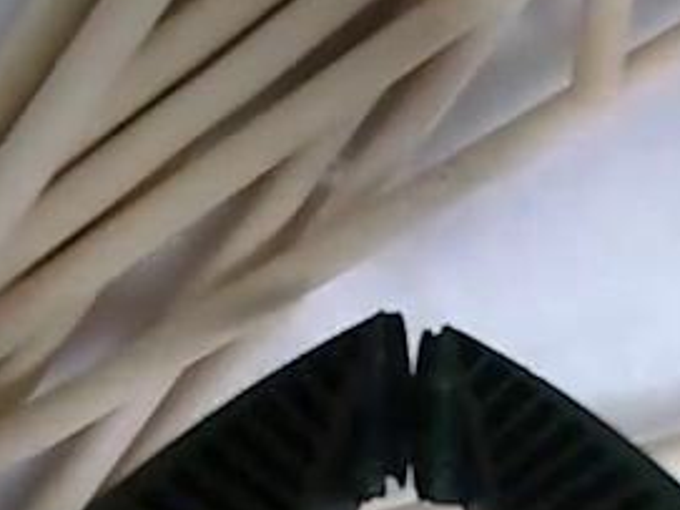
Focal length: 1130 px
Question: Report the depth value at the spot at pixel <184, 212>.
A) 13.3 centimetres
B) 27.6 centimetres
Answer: A

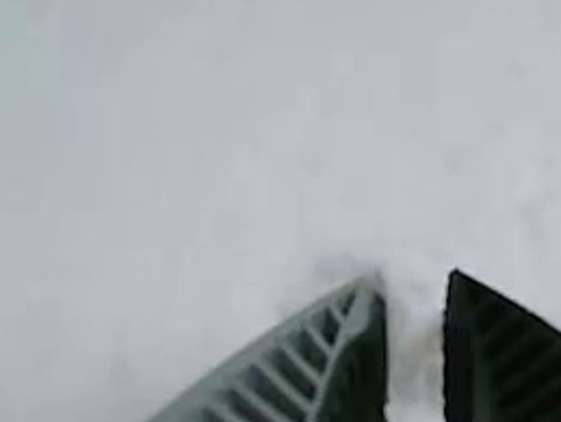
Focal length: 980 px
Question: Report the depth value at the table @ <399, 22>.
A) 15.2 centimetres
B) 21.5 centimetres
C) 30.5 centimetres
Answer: C

